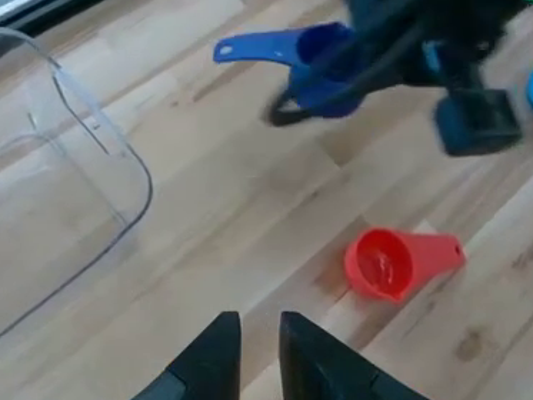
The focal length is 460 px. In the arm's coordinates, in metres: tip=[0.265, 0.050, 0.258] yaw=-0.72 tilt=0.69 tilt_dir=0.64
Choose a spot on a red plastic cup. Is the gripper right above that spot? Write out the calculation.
Red plastic cup: at (396, 259)
Going straight down, the gripper lands at: (178, 387)
Gap right in the picture ~ 0.187 m
Gap up in the picture ~ 0.110 m
Picture right, in the arm's axes = (cos(yaw), sin(yaw)) = (cos(-0.72), sin(-0.72)) = (0.752, -0.659)
Picture up, in the arm's axes = (-sin(yaw), cos(yaw)) = (0.659, 0.752)
Move = gap right * picture right + gap up * picture up = 0.187 * (0.752, -0.659) + 0.110 * (0.659, 0.752) = (0.213, -0.041) m
New position = tip + move = (0.265, 0.050) + (0.213, -0.041) = (0.478, 0.009) m
Distance to move = sqrt(0.213**2 + (-0.041)**2) = 0.217 m
Lined up (within 0.02 m)? 0.217 >= 0.02, so no
